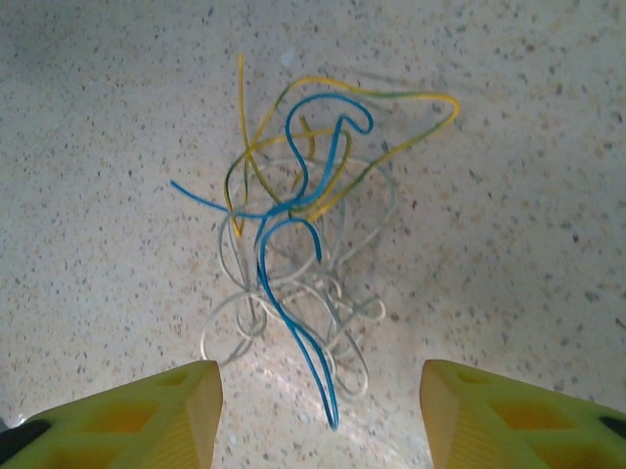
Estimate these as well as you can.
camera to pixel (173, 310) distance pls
Looks like 21 cm.
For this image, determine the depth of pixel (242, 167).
It's roughly 20 cm from the lens.
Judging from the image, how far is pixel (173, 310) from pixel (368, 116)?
That's roughly 14 cm.
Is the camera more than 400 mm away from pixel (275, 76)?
no
